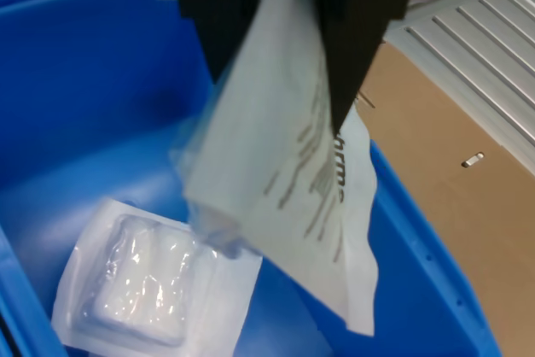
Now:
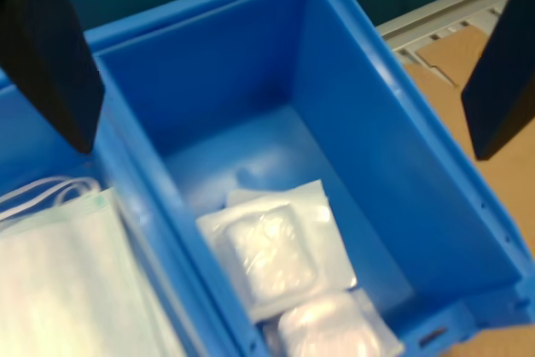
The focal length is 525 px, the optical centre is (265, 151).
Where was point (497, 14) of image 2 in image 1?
[412, 32]
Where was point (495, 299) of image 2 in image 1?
out of view
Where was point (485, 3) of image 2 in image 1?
[400, 20]
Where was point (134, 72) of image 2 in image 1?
out of view
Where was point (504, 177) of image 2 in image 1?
[426, 209]
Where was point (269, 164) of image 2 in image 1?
[158, 193]
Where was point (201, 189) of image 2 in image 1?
[64, 226]
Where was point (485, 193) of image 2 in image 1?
[431, 241]
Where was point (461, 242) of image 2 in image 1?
[397, 301]
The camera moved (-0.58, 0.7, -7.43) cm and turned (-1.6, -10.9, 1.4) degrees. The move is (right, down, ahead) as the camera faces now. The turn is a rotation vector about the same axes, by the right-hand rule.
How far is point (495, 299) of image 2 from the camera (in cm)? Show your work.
Same point in image 1: out of view, so can't triangulate
Estimated depth ≈ 28.3 cm
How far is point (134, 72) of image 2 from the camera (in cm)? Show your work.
Same point in image 1: out of view, so can't triangulate
Estimated depth ≈ 29.8 cm
